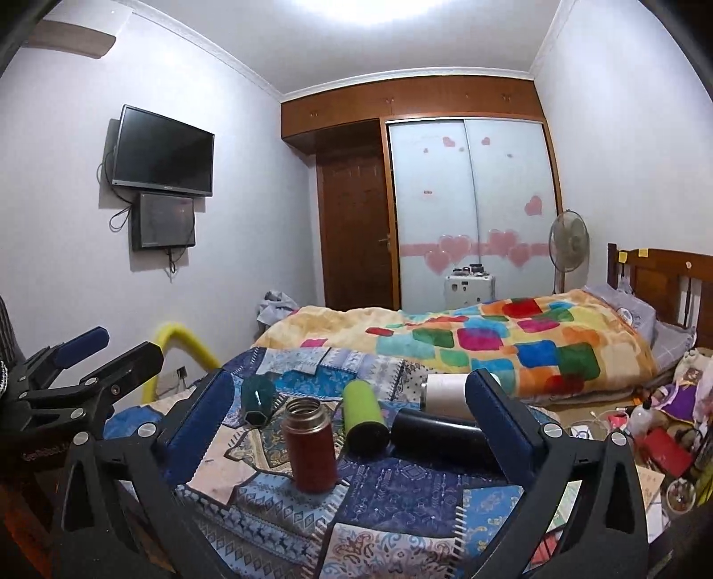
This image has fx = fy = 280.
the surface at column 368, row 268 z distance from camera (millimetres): 3031
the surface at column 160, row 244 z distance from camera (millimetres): 1141
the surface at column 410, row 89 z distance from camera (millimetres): 1953
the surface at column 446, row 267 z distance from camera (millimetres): 2211
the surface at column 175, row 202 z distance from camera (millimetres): 1215
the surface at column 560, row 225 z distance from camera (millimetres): 1406
